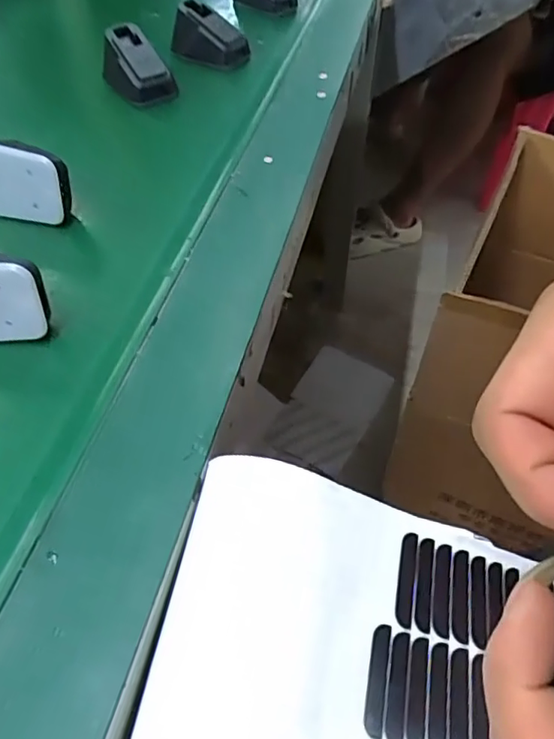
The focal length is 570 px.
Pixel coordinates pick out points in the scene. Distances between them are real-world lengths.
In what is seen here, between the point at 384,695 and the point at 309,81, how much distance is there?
1.482 feet

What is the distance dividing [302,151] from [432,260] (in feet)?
3.193

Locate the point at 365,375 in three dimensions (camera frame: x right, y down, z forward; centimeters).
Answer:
(18.0, 1.3, 114.7)

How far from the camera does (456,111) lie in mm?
1365

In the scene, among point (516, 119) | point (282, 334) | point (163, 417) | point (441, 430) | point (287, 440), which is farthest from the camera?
point (516, 119)

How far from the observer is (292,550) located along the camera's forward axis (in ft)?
0.736

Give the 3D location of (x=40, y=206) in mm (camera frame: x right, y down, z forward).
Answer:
(-149, -102, 356)

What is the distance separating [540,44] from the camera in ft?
3.565

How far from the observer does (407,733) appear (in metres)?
0.210

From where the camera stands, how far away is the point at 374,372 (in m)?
1.156

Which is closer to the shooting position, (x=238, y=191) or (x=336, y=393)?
(x=238, y=191)

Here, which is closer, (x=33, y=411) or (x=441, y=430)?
(x=33, y=411)

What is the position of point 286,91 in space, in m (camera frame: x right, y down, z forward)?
(0.008, -0.224, 0.458)

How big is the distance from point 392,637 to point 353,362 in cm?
96.7

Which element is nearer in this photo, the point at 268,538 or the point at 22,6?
the point at 268,538

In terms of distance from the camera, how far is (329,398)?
1.123 meters

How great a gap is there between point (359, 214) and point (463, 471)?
87.7 cm

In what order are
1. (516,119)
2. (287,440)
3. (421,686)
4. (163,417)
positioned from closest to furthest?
1. (421,686)
2. (163,417)
3. (287,440)
4. (516,119)

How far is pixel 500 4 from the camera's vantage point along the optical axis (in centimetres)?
74.2

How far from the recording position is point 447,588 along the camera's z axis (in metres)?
0.240

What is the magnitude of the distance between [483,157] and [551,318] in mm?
1575

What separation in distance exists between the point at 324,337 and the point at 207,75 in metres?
0.775

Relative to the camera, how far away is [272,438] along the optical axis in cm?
108.1
